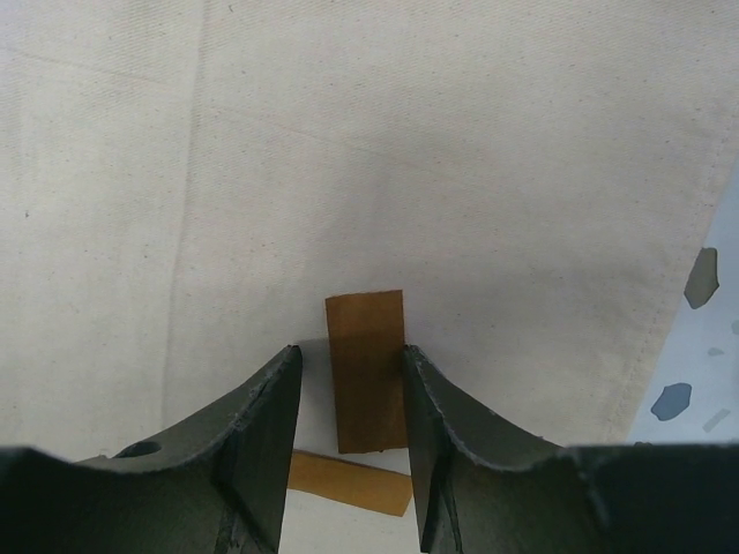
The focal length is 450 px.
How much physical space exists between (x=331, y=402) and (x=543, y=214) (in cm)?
9.2

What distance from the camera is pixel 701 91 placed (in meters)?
0.124

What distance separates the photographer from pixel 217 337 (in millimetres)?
149

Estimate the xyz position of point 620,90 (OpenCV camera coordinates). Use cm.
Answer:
(6.8, -5.3, 12.5)

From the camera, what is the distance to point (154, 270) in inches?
5.62

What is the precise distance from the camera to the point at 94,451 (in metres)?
0.162

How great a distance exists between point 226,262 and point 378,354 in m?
0.057

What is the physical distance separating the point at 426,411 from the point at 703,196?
0.356ft

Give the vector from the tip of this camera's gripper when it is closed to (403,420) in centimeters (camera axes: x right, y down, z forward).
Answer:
(1.7, 2.4, 0.8)

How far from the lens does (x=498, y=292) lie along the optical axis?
0.142 meters

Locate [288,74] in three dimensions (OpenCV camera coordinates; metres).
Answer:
(-0.025, -0.058, 0.126)

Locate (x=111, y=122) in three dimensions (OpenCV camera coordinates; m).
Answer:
(-0.078, -0.046, 0.131)

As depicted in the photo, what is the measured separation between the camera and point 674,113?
4.96 inches

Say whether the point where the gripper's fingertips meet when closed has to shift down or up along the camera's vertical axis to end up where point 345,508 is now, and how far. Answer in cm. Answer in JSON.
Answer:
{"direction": "down", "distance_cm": 6.1}

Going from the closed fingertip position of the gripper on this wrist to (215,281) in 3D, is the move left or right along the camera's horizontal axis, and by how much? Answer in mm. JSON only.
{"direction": "left", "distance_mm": 43}

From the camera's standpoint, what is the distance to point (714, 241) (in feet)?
0.461

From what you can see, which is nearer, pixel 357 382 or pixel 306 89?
pixel 306 89

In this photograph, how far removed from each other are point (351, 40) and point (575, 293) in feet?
0.331

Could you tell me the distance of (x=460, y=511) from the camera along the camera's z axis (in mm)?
60

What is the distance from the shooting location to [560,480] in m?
0.037

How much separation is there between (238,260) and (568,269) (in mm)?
103

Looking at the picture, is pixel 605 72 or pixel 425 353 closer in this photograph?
pixel 605 72

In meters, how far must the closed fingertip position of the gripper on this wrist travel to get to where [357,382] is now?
0.011

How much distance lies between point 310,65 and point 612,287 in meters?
0.113

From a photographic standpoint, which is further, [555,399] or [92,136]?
[555,399]
